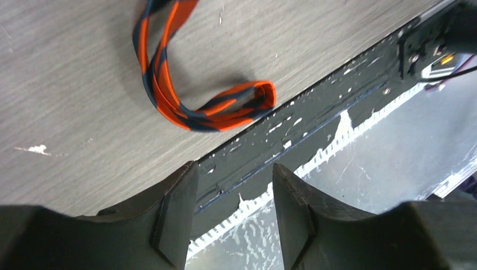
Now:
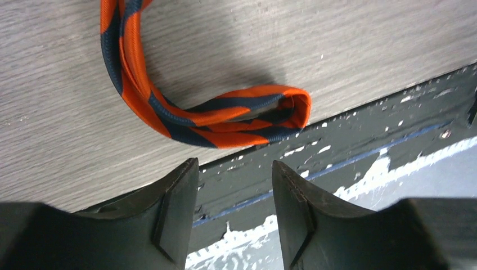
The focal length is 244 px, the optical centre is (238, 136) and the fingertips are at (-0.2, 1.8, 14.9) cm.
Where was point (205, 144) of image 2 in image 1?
[213, 131]
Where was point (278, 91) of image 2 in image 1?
[251, 85]
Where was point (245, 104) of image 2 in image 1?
[232, 98]
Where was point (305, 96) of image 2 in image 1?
[269, 84]
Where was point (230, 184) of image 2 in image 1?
[235, 162]
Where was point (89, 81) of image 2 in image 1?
[128, 107]
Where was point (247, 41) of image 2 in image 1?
[223, 58]
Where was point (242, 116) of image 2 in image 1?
[232, 107]
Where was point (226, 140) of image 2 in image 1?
[226, 126]
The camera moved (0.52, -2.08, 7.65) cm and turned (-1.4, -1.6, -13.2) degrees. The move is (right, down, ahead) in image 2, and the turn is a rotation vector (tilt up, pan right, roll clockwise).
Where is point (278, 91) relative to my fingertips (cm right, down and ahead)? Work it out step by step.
In image 1: (251, 85)
Lens distortion: small
Without the rotation = (251, 85) rotated by (1.4, 1.6, 13.2) degrees = (270, 84)
Disparity in x = 270 - 278 = -8 px, too small to triangulate
Depth by eye: about 14.7 cm
Right of the camera = (x - centre x) * depth / focal length = (278 - 238) * 14.7 / 244 = 2.4 cm
Down from the camera = (y - centre y) * depth / focal length = (91 - 136) * 14.7 / 244 = -2.7 cm
Offset = (right, down, depth) - fingertips = (2.4, -2.7, 14.7) - (-0.2, 1.8, 14.9) = (2.6, -4.5, -0.2) cm
Between the fingers? no
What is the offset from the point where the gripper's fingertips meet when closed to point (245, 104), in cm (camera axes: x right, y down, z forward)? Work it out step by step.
In image 1: (232, 98)
Lens distortion: small
Without the rotation = (232, 98) rotated by (1.4, 1.6, 13.2) degrees = (248, 92)
Disparity in y = 92 - 104 = -12 px
Pixels from centre = 92 - 136 = -44 px
Depth = (focal length * move down - pixels from centre * move ahead) / disparity = (244 * (-2.08) - (-44) * 7.65) / (-12) = (-507.52 - (-336.6)) / (-12) = -170.92 / (-12) = 14.2 cm
Right of the camera = (x - centre x) * depth / focal length = (245 - 238) * 14.2 / 244 = 0.4 cm
Down from the camera = (y - centre y) * depth / focal length = (104 - 136) * 14.2 / 244 = -1.9 cm
Offset = (right, down, depth) - fingertips = (0.4, -1.9, 14.2) - (-0.2, 1.8, 14.9) = (0.6, -3.7, -0.7) cm
Between the fingers? no
